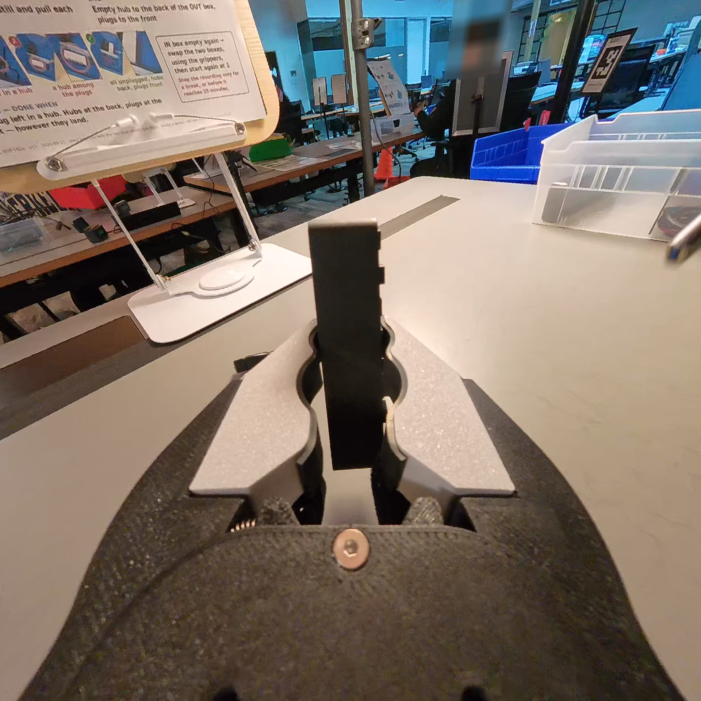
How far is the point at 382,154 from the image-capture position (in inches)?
157.70

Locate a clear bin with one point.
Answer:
(622, 178)

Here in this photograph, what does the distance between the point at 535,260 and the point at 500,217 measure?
15.6 cm

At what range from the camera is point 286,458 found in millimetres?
70

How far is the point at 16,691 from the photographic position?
0.130 m

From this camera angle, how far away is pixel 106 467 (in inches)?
8.30

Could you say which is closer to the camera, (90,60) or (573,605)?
(573,605)

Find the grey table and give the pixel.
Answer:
(512, 341)

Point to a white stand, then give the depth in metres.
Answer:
[212,299], 0.370 metres

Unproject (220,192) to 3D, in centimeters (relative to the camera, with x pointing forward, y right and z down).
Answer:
(161.1, -71.3, -86.7)

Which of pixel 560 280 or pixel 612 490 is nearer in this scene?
pixel 612 490

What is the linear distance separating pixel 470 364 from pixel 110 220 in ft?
5.667

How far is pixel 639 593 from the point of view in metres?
0.130

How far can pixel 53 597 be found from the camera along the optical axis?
0.155 metres

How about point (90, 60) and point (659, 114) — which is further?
point (659, 114)

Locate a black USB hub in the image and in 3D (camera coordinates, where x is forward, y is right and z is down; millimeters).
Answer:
(347, 288), at (105, -1, -22)

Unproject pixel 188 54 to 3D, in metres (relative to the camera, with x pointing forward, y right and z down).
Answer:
(0.319, -0.175, -0.321)

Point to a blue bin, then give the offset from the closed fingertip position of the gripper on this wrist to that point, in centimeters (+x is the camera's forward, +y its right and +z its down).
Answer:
[504,155], offset (60.2, 39.6, -48.4)

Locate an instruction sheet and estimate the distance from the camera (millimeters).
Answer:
(125, 68), 297 millimeters

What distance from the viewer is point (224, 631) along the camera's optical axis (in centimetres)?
4.2

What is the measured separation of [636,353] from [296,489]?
287 millimetres

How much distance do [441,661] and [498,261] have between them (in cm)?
40.0

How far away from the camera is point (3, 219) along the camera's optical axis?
53.57 inches
